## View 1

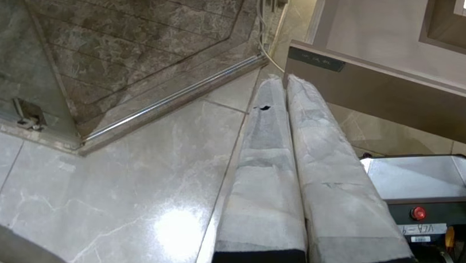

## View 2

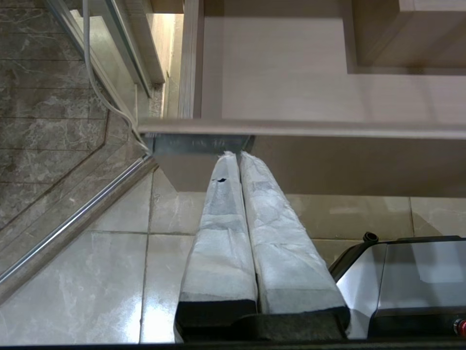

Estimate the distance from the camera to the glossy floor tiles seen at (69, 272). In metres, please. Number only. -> 0.418
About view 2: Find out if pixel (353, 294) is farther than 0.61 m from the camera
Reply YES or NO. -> NO.
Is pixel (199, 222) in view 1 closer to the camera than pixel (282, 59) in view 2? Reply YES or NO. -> NO.
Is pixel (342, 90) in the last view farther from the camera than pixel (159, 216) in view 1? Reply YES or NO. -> NO.
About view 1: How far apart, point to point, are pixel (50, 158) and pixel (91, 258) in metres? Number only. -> 0.156
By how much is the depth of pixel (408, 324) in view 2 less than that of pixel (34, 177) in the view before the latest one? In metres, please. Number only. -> 0.281
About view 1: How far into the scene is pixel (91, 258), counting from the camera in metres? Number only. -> 0.543
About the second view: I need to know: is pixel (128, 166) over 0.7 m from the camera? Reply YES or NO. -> NO.
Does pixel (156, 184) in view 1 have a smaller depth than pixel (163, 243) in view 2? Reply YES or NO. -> NO.
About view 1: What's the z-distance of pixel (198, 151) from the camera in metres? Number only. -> 0.596
